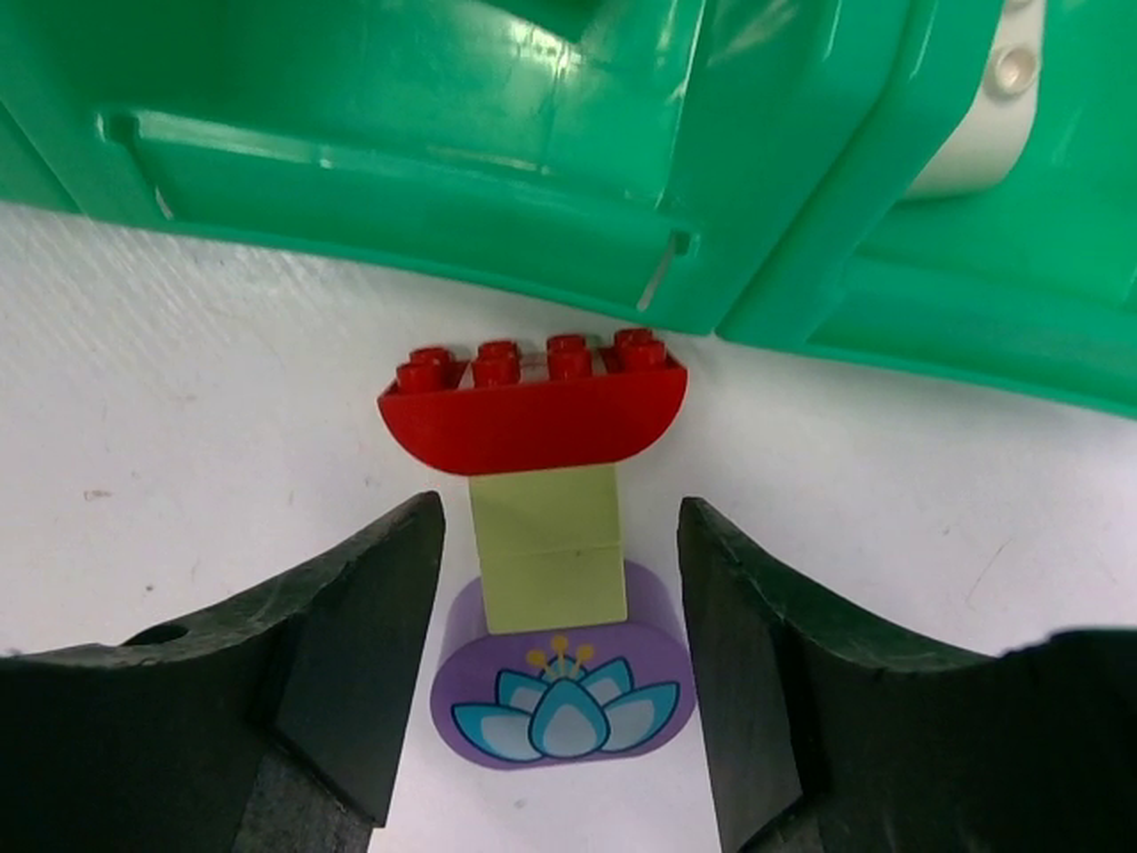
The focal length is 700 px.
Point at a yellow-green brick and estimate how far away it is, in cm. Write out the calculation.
Location: (548, 555)
Opposite edges: (478, 556), (621, 543)
Size in pixels = sqrt((621 - 478)**2 + (556 - 543)**2) = 144 px
Real size ~ 3.1 cm
Depth = focal length * real size / size in pixels = 700 * 3.1 / 144 = 15.1 cm
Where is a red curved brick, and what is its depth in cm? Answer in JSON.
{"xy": [533, 400], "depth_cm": 14.1}
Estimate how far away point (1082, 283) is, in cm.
17.1
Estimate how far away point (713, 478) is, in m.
0.184
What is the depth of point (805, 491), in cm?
18.7
